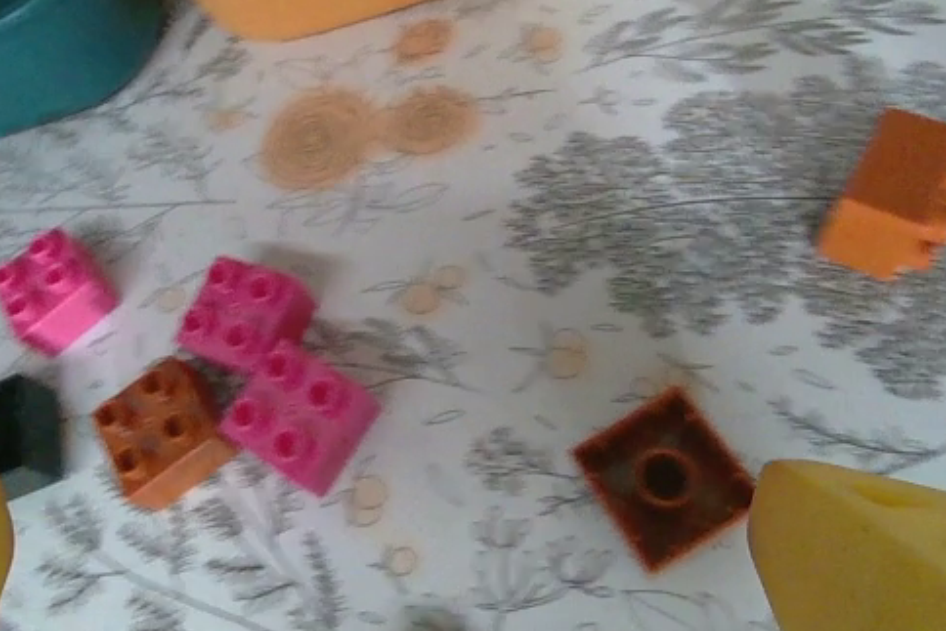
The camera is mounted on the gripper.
(1) An arm moving in from the image's right side grabs the first object it reaches horizontally. Which is it, the orange lego seen at (894, 215) or the black block seen at (2, 428)?
1: the black block
2: the orange lego
Solution: 2
(2) Cutting the photo along a vertical line between the orange lego seen at (894, 215) and the black block seen at (2, 428), which half, right or left, would the orange lego seen at (894, 215) end up in?
1: right
2: left
Solution: 1
(3) Would the horizontal pixel coordinate of the centre be larger than that of the small orange-brown plastic lego brick seen at (159, 434)?
1: yes
2: no
Solution: 1
